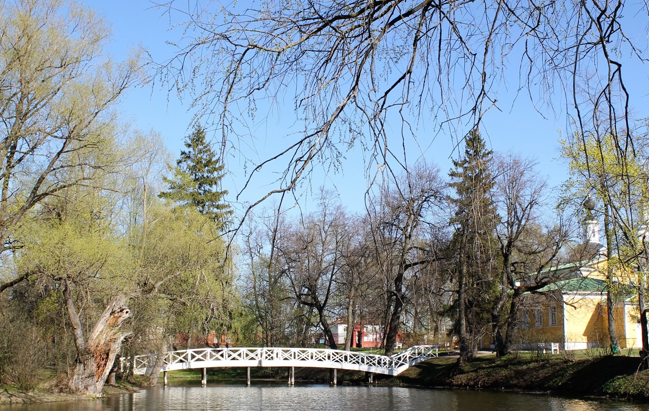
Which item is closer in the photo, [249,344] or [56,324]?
[56,324]

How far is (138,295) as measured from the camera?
25.1 metres

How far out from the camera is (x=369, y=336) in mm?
68961

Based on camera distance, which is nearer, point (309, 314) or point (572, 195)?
point (572, 195)

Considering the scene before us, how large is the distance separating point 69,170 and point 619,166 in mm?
22681

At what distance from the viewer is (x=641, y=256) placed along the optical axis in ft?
15.0

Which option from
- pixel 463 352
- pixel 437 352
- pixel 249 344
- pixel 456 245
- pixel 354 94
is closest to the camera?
pixel 354 94

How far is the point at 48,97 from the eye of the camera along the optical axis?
21597mm

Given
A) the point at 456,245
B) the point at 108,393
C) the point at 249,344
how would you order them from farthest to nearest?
the point at 249,344
the point at 108,393
the point at 456,245

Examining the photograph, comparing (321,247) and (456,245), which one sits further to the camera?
(321,247)

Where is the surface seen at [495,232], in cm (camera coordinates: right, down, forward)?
(685, 110, 2851)

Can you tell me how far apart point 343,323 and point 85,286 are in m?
33.0

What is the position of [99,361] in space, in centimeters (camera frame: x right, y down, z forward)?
(-809, 564, 2582)

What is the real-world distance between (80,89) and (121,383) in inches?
590

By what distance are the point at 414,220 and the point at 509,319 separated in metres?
30.4

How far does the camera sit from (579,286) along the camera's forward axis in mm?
36518

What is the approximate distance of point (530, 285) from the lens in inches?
1255

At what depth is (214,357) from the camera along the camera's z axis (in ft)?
132

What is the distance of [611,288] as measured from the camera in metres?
26.1

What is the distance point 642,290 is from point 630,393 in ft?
11.3

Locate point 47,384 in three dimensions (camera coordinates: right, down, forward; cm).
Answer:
(-973, 627, 2515)

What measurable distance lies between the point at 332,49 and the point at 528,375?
28.0 meters

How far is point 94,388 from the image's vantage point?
25.5 metres
